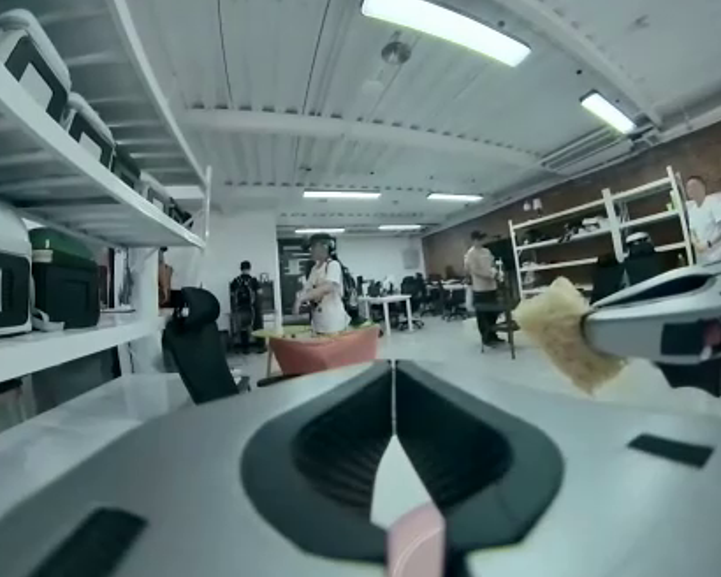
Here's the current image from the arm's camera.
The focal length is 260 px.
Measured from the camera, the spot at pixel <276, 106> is 2.20 m away.
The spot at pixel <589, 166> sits 3.10 m from the camera.
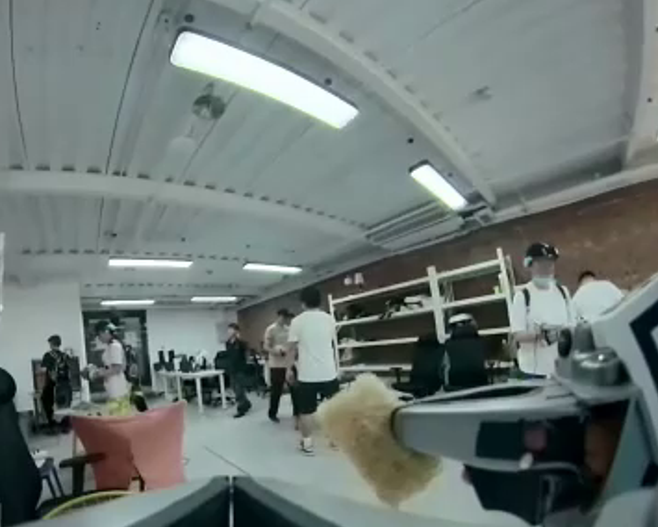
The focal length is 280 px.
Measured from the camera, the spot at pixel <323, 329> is 2.56 m away.
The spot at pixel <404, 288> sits 4.66 m from the camera.
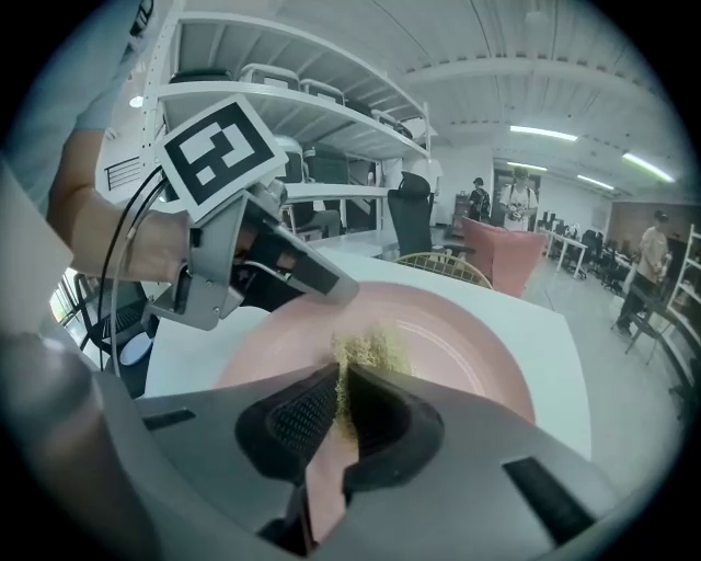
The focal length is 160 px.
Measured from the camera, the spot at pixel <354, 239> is 1.49 m away.
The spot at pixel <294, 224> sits 1.49 m from the camera.
